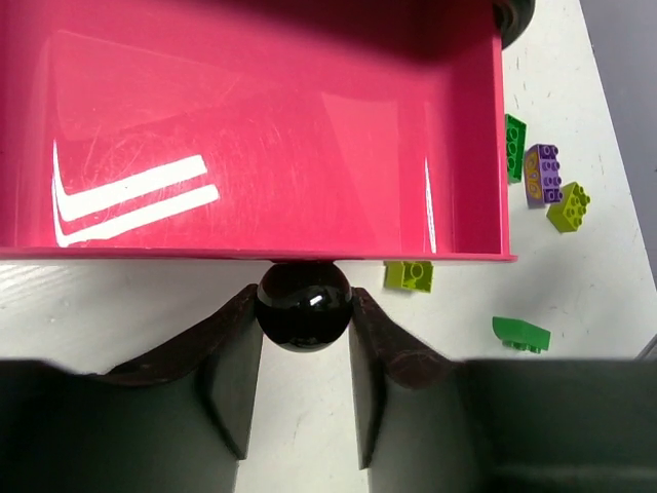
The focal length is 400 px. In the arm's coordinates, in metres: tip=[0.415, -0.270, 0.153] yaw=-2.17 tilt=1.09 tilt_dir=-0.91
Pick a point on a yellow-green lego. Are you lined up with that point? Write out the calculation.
Yellow-green lego: pixel (567, 215)
Where the gripper would land if lowered straight down: (306, 295)
Error right in the image: about 0.377 m
Error up in the image: about 0.089 m
Image right, in the arm's axes = (cos(yaw), sin(yaw)) = (cos(-2.17), sin(-2.17)) = (-0.564, -0.826)
Image up, in the arm's axes = (-sin(yaw), cos(yaw)) = (0.826, -0.564)
Move = error right * image right + error up * image up = 0.377 * (-0.564, -0.826) + 0.089 * (0.826, -0.564) = (-0.139, -0.362) m
Target = tip + move = (0.415, -0.270) + (-0.139, -0.362) = (0.276, -0.632) m
Distance to move = sqrt((-0.139)^2 + (-0.362)^2) = 0.388 m
Lined up (within 0.02 m)? 0.388 >= 0.02, so no
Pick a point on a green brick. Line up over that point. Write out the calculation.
Green brick: pixel (516, 128)
Where the gripper would land if lowered straight down: (306, 295)
Error right in the image: about 0.299 m
Error up in the image: about 0.172 m
Image right, in the arm's axes = (cos(yaw), sin(yaw)) = (cos(-2.17), sin(-2.17)) = (-0.564, -0.826)
Image up, in the arm's axes = (-sin(yaw), cos(yaw)) = (0.826, -0.564)
Move = error right * image right + error up * image up = 0.299 * (-0.564, -0.826) + 0.172 * (0.826, -0.564) = (-0.027, -0.344) m
Target = tip + move = (0.415, -0.270) + (-0.027, -0.344) = (0.388, -0.614) m
Distance to move = sqrt((-0.027)^2 + (-0.344)^2) = 0.345 m
Already lined up (within 0.02 m)? 0.345 >= 0.02, so no
